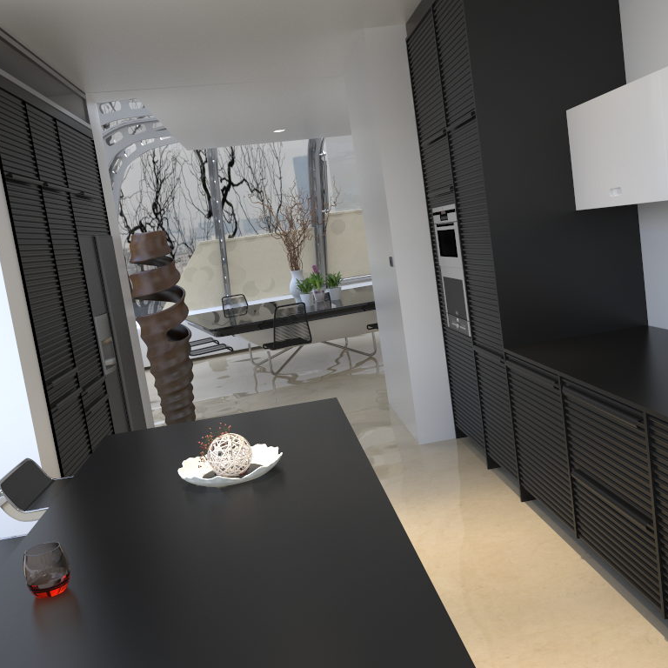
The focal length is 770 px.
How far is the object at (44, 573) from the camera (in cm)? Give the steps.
Edges: (46, 542), (46, 596)
Actual size ≈ 12.4 cm
Size in the image = 596 − 542 = 54 px
Distance = focal length × actual size ÷ size in the image = 770 × 12.4 ÷ 54 = 176.8 cm
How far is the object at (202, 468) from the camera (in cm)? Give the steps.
Edges: (179, 476), (281, 456)
Actual size ≈ 33.5 cm
Size in the image = √((281 − 179)² + (476 − 456)²) = 104 px
Distance = focal length × actual size ÷ size in the image = 770 × 33.5 ÷ 104 = 248.0 cm
